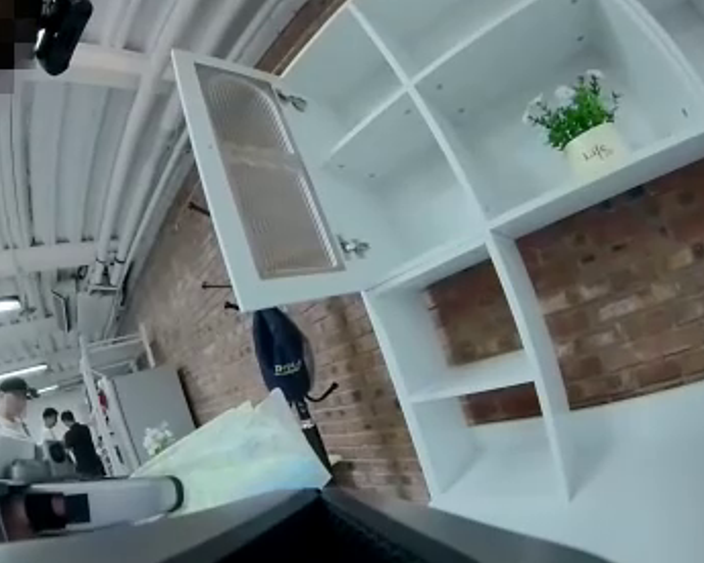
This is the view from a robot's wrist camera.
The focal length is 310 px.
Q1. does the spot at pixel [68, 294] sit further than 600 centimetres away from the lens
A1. No

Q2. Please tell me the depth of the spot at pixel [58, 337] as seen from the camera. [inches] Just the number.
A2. 123.3

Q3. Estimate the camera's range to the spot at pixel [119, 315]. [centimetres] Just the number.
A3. 321.4

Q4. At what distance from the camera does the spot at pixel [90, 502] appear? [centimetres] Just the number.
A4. 12.3

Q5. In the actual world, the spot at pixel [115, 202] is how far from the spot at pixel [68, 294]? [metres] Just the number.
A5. 1.933

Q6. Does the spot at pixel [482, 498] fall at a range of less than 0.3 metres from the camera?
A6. No

